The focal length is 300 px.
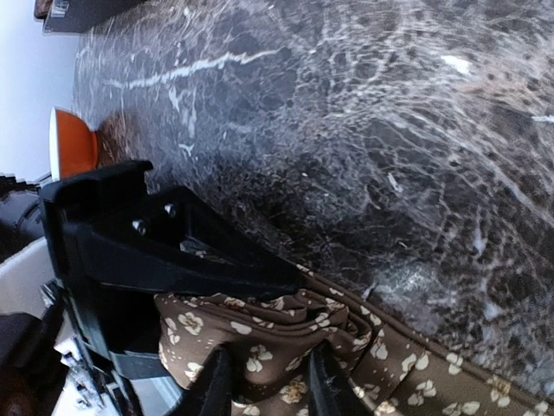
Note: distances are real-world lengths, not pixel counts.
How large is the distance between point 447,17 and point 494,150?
0.131 feet

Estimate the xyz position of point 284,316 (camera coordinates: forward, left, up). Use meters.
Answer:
(0.090, -0.005, -0.034)

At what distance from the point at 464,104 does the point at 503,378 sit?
84mm

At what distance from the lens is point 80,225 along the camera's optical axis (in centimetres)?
9.2

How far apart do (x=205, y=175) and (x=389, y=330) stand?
0.115 meters

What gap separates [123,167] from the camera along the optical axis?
4.94 inches

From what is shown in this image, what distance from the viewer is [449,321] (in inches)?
2.98

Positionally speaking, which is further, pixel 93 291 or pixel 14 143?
pixel 14 143

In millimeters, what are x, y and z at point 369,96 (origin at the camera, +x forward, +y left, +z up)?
(85, -32, 35)

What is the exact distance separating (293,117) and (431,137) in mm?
53

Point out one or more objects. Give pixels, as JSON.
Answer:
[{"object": "tie", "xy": [286, 325]}]

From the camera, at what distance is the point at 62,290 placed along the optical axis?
4.19 inches

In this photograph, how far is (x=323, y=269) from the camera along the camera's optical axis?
4.29 inches

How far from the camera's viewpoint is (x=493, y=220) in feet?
0.211

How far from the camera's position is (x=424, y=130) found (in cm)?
7.5

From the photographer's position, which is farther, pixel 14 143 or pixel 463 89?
pixel 14 143

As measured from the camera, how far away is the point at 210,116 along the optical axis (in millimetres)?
145

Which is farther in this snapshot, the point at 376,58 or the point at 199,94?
the point at 199,94
